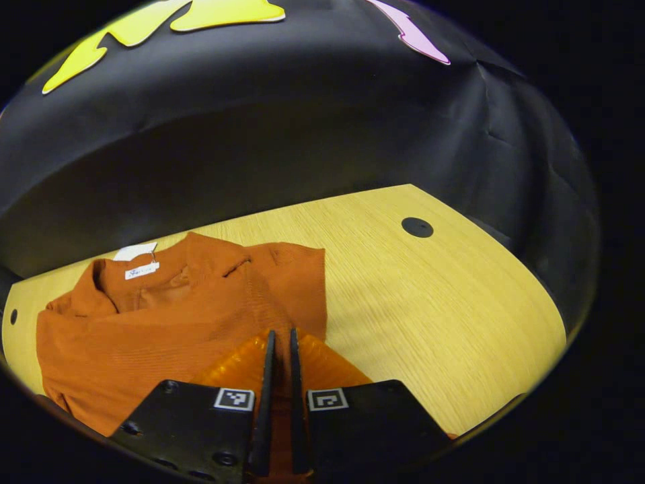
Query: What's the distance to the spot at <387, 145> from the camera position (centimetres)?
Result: 32.0
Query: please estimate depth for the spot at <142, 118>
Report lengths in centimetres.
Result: 12.7
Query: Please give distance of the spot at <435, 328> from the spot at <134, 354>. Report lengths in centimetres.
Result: 30.1
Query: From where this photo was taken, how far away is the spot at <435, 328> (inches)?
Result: 7.2
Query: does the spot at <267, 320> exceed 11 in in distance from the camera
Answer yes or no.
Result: no
